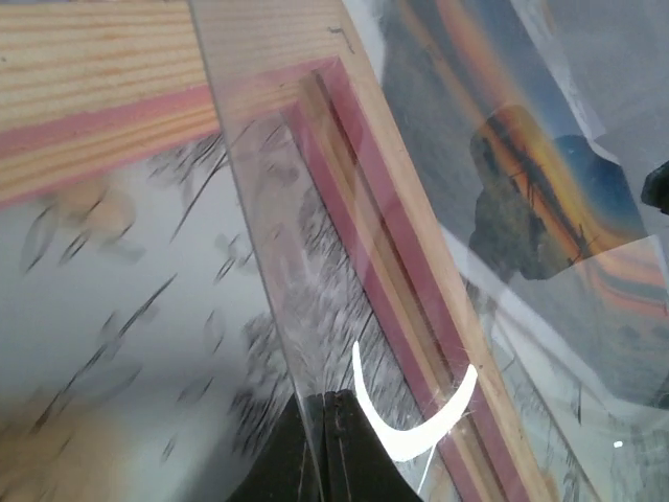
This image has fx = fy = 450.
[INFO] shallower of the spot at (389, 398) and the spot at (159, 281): spot at (159, 281)
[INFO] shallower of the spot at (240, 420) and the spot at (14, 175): spot at (14, 175)
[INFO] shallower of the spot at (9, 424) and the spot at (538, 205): spot at (9, 424)
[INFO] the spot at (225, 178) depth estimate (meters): 0.102
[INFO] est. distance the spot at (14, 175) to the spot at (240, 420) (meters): 0.061
